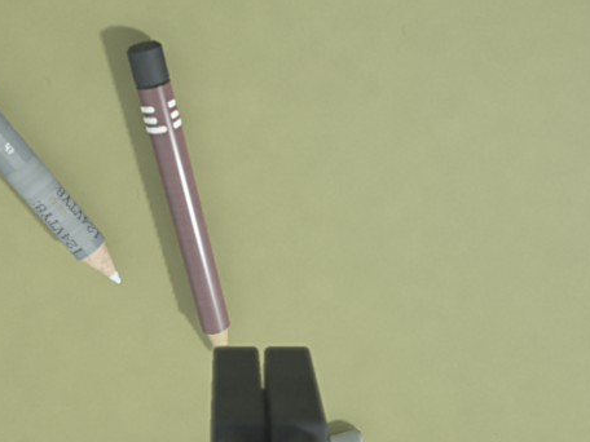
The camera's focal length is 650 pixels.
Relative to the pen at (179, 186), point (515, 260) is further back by 4cm.
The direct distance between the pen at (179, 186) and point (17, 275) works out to 6cm.
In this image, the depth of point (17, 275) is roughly 20cm.
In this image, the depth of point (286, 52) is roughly 18cm.
